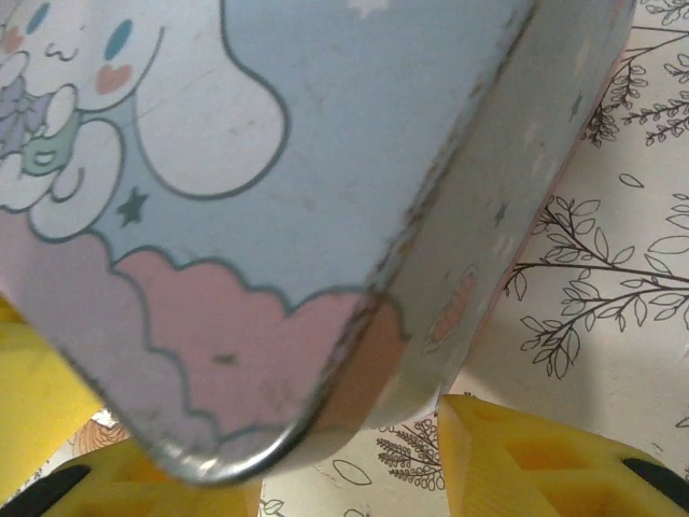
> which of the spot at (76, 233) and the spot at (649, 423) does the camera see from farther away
the spot at (649, 423)
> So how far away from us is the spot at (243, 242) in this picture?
2.0 in
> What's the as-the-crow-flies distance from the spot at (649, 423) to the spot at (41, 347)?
5.0 in
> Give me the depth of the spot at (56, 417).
3.6 in
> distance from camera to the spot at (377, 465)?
4.2 in
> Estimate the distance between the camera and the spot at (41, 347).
3.5 in
